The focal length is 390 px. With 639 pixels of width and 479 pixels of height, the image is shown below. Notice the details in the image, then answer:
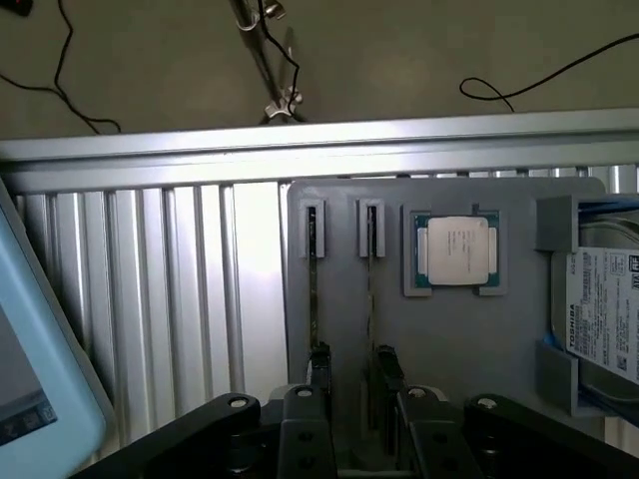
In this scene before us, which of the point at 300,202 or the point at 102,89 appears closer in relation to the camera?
the point at 300,202

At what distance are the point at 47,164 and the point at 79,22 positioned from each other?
1.139 meters

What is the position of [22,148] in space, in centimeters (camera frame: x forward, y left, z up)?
(26.3, 20.1, 6.5)

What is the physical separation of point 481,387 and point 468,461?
0.668 feet

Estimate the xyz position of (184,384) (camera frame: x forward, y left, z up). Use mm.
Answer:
(267, 92, -96)

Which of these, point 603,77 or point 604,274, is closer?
point 604,274

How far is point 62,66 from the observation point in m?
1.111

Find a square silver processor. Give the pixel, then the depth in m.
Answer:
(454, 249), 0.240 m

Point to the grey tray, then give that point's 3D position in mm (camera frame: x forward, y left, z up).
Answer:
[339,259], at (255, -14, -10)

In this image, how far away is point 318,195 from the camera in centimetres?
25.5

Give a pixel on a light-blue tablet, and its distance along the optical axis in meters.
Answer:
(40, 399), 0.230 meters

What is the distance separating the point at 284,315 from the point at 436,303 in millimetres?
101

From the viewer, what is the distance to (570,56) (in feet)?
3.677

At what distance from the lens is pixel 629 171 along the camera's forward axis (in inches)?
10.28

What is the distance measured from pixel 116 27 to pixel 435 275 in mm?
1259

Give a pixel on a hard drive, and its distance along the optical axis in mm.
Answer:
(604, 314), 198 mm

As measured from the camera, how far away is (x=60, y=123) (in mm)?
1108

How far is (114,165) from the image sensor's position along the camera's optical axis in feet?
0.876

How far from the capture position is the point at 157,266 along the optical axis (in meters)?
0.266

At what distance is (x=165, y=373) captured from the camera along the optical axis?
0.875 feet

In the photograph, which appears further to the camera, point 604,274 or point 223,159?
point 223,159
